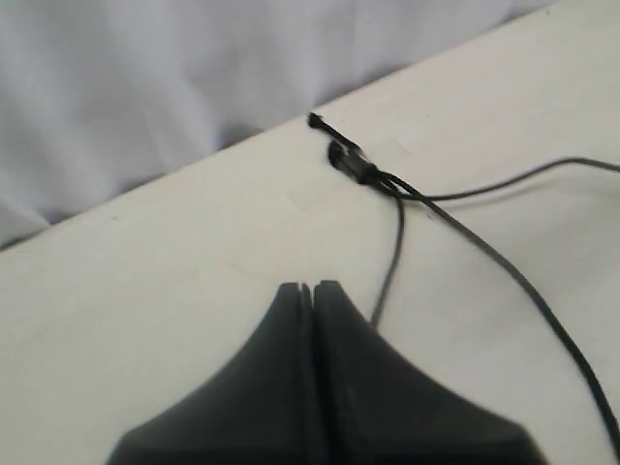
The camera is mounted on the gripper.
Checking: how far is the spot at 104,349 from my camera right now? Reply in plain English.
Looking through the camera, the spot at 104,349 is about 42.2 centimetres away.
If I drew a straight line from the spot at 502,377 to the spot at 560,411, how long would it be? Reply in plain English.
The vector from the spot at 502,377 to the spot at 560,411 has a length of 4.4 centimetres.
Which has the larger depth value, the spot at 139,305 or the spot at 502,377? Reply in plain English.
Of the pair the spot at 139,305 and the spot at 502,377, the one farther out is the spot at 139,305.
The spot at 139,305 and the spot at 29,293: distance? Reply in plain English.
Going straight from the spot at 139,305 to the spot at 29,293 covers 11.3 centimetres.
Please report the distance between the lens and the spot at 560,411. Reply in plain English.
The camera sees the spot at 560,411 at a depth of 35.7 centimetres.
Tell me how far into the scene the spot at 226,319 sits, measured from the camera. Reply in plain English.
In camera coordinates, the spot at 226,319 has a depth of 42.9 centimetres.
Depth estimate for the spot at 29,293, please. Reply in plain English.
The distance from the camera to the spot at 29,293 is 46.5 centimetres.
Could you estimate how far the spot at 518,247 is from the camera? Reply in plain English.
Seen from the camera, the spot at 518,247 lies at a depth of 44.5 centimetres.
